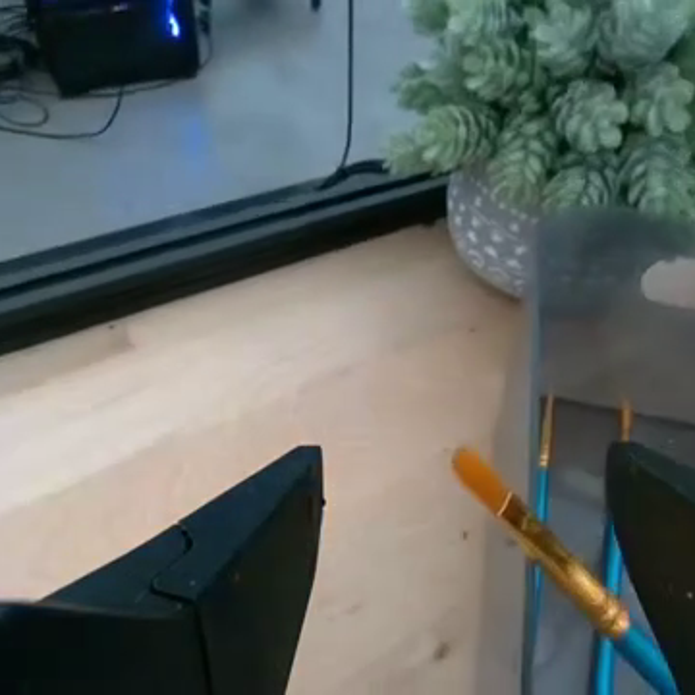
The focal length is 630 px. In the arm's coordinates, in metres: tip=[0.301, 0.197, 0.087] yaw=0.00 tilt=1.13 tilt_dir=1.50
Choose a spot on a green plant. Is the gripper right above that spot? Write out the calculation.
Green plant: at (611, 103)
Spot straight below the gripper: (391, 651)
Offset right in the image ~ 0.050 m
Offset up in the image ~ 0.121 m
Image right, in the arm's axes = (cos(yaw), sin(yaw)) = (cos(0.00), sin(0.00)) = (1.000, 0.000)
Image up, in the arm's axes = (-sin(yaw), cos(yaw)) = (0.000, 1.000)
Move = offset right * image right + offset up * image up = 0.050 * (1.000, 0.000) + 0.121 * (0.000, 1.000) = (0.050, 0.121) m
New position = tip + move = (0.301, 0.197) + (0.050, 0.121) = (0.351, 0.318) m
Length of the move = sqrt(0.050**2 + 0.121**2) = 0.131 m
Lined up (within 0.02 m)? 0.131 >= 0.02, so no
